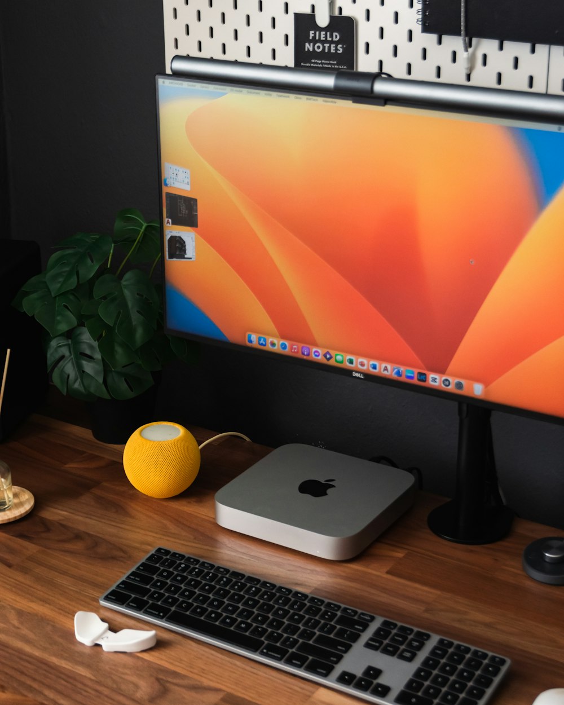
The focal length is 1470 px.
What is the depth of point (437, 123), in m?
1.594
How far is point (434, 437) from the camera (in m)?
1.946
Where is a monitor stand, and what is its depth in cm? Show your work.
Position in the image: (474, 487)
Endpoints: (471, 543), (475, 405)
Span in pixels = sqrt((475 - 471)**2 + (543 - 405)**2) = 138 px
Real span ~ 16.5 cm
Depth = focal length * real span / span in pixels = 1470 * 16.5 / 138 = 175.8 cm
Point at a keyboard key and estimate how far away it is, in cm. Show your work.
Position in the image: (215, 631)
Endpoints: (168, 615), (261, 646)
Span in pixels = sqrt((261 - 168)**2 + (646 - 615)**2) = 98 px
Real span ~ 10.4 cm
Depth = focal length * real span / span in pixels = 1470 * 10.4 / 98 = 156.0 cm
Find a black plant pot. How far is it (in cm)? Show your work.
Position in the image: (121, 416)
Endpoints: (92, 430), (155, 400)
Span in pixels = sqrt((155 - 92)**2 + (430 - 400)**2) = 70 px
Real span ~ 9.5 cm
Depth = focal length * real span / span in pixels = 1470 * 9.5 / 70 = 199.5 cm
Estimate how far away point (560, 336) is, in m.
1.589
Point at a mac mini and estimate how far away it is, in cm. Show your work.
Position in the image: (315, 501)
Endpoints: (215, 501), (412, 499)
Span in pixels = sqrt((412 - 215)**2 + (501 - 499)**2) = 197 px
Real span ~ 23.7 cm
Depth = focal length * real span / span in pixels = 1470 * 23.7 / 197 = 176.8 cm
